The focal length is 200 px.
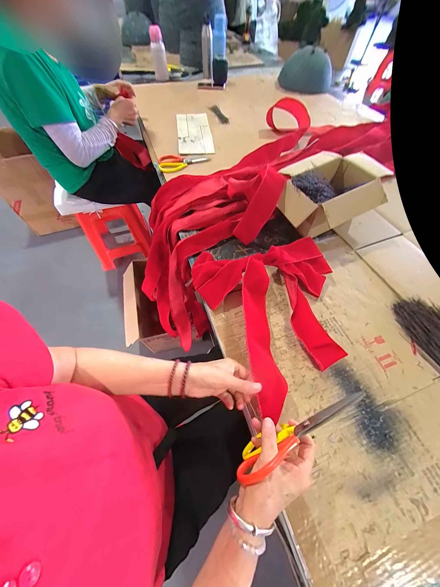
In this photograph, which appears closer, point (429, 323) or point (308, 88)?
point (429, 323)

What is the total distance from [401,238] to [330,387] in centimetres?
50.3

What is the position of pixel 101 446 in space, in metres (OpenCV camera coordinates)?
(-0.133, 0.173, 0.226)

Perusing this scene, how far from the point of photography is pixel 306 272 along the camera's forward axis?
0.485 meters

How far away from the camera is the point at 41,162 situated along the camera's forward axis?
857mm

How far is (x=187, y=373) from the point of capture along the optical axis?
1.050 feet

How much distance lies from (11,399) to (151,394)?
0.188 meters

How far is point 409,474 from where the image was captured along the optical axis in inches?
12.79

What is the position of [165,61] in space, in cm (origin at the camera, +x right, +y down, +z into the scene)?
(-35.2, -149.5, 129.0)

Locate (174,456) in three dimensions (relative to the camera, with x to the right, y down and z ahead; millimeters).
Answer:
(-97, 347, 427)

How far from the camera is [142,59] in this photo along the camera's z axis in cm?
143.8

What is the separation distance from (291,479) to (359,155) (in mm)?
748

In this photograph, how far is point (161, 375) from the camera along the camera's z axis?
33.0 centimetres

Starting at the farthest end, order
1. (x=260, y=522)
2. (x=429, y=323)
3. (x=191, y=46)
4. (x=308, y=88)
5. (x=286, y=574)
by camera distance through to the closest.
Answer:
(x=191, y=46), (x=308, y=88), (x=286, y=574), (x=429, y=323), (x=260, y=522)

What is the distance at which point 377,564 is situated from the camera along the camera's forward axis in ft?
0.908

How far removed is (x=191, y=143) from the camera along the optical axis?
2.798 feet

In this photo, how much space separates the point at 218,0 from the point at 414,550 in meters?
2.337

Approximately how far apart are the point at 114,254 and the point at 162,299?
653 millimetres

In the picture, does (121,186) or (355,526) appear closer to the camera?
(355,526)

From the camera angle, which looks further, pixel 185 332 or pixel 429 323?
pixel 185 332

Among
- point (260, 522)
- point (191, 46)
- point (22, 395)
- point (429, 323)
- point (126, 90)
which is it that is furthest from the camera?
point (191, 46)

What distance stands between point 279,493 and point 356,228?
65.5 centimetres

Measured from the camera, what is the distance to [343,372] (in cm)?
40.3
